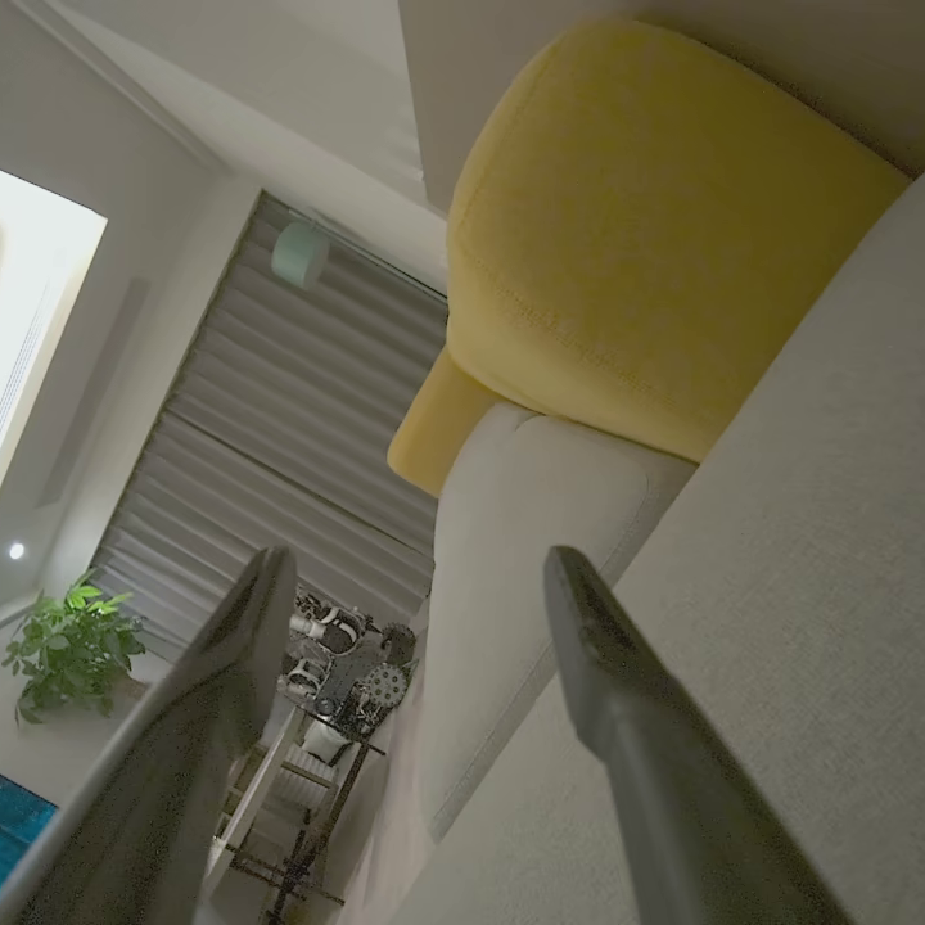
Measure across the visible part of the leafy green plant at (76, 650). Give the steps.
Physical size ≈ 68.1 cm
Edges: (11, 669), (137, 633)
Apparent size = sqrt((137 - 11)^2 + (669 - 633)^2) = 131 px
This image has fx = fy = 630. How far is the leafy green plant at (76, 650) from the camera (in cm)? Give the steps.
Depth = focal length * physical size / apparent size = 630 * 68.1 / 131 = 327.5 cm
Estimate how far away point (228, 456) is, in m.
3.98
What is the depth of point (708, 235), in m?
0.56
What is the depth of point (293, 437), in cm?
391.6
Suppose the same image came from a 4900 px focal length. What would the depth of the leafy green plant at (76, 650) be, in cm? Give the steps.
Depth = focal length * physical size / apparent size = 4900 * 68.1 / 131 = 2547.3 cm
